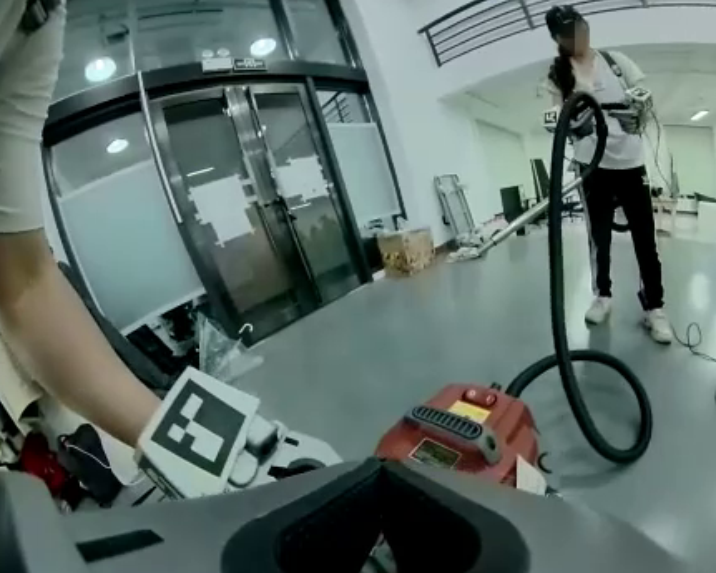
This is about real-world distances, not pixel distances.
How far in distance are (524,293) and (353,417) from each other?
1.49m

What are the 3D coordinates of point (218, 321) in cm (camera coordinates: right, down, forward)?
(-127.4, 28.1, 214.8)

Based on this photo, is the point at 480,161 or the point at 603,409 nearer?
the point at 603,409

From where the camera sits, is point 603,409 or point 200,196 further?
point 200,196

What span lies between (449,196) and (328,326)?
101.26 inches

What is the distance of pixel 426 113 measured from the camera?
3.29m

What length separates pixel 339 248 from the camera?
2910mm

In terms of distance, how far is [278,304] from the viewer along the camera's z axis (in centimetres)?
249.0

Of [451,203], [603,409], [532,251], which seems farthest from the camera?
[451,203]

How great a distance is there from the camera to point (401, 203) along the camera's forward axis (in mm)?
3422

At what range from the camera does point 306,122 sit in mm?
2595

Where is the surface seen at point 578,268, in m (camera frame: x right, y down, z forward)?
(1.916, -0.242, 1.766)

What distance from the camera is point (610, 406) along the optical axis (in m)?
0.56

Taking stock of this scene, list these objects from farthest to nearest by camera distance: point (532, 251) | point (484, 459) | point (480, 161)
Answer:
point (480, 161) → point (532, 251) → point (484, 459)

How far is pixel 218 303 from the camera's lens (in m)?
2.14

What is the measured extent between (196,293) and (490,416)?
2.39m

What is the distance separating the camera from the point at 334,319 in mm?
2273

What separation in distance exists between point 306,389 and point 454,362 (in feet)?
2.64

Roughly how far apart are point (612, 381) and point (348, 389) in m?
1.18

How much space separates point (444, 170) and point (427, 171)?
1.345 feet

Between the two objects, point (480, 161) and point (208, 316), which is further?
point (480, 161)

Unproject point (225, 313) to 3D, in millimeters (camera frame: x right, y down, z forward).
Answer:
(-1210, 210, 2167)

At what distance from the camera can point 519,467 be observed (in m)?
0.22
